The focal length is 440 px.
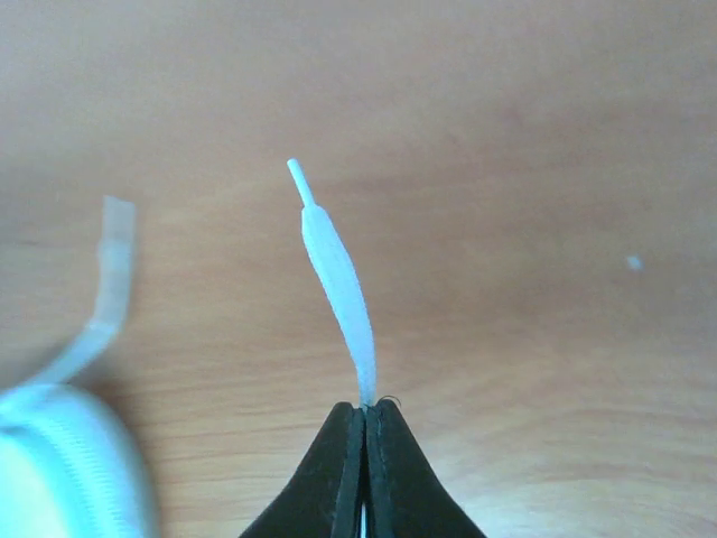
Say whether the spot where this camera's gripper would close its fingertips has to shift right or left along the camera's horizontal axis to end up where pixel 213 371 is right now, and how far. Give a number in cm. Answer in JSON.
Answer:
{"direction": "left", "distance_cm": 6.4}

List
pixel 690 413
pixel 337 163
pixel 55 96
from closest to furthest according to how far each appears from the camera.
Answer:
pixel 690 413 → pixel 337 163 → pixel 55 96

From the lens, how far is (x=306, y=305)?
0.595ft

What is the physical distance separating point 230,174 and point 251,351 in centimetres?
7.9

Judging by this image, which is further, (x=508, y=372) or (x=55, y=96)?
(x=55, y=96)

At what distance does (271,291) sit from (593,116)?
0.469ft

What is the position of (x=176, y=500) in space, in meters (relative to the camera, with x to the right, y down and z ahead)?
(-0.078, 0.099, 0.186)

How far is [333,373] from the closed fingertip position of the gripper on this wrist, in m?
0.082

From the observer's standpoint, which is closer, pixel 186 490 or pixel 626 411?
pixel 626 411

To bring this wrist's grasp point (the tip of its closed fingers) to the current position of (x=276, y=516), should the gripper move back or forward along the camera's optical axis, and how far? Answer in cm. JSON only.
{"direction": "back", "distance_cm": 4.3}

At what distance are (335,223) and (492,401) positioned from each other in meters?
0.092

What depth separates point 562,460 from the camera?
0.153 metres

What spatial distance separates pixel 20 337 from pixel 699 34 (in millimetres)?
319

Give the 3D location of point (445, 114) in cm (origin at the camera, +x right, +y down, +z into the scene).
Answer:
(3.5, -6.2, 17.6)

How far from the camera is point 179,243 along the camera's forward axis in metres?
0.199

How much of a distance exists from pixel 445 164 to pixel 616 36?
0.258 ft

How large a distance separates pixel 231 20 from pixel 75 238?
0.129 m

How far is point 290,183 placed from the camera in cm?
18.9

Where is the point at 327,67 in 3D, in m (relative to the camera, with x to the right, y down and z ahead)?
(-0.014, -0.087, 0.191)

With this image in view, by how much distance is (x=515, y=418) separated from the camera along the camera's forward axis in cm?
15.8

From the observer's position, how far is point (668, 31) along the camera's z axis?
0.159m

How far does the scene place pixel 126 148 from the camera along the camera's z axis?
0.212 meters

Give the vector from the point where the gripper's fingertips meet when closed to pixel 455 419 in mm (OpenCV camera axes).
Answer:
(35, 23, 68)

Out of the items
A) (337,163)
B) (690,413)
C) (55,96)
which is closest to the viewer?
(690,413)

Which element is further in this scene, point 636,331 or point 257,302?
point 257,302

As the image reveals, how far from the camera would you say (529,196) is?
165mm

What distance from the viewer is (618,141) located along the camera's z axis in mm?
159
